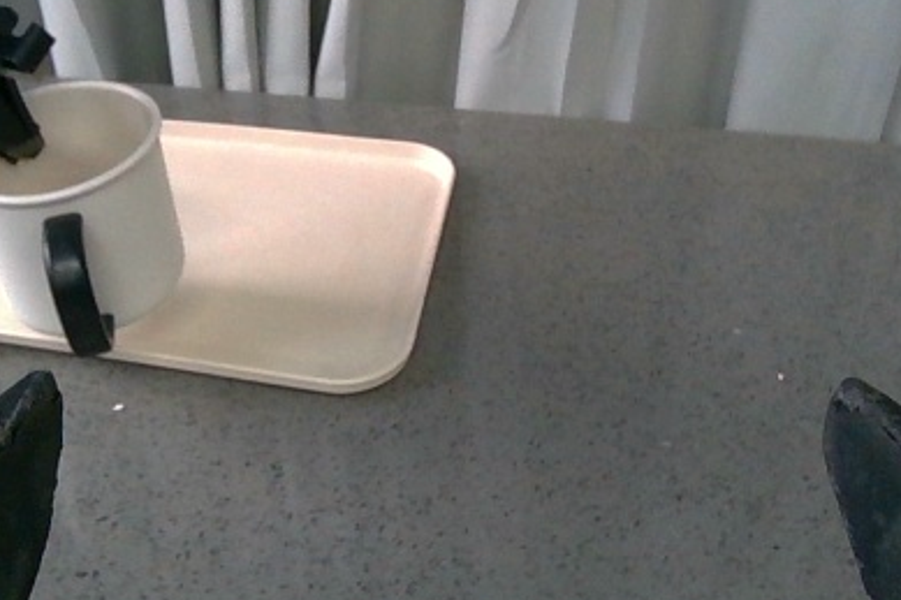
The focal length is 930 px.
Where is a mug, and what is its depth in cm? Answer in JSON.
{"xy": [77, 221], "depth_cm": 39.5}
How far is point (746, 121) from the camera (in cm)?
63.7
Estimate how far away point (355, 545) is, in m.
0.363
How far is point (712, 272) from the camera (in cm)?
51.0
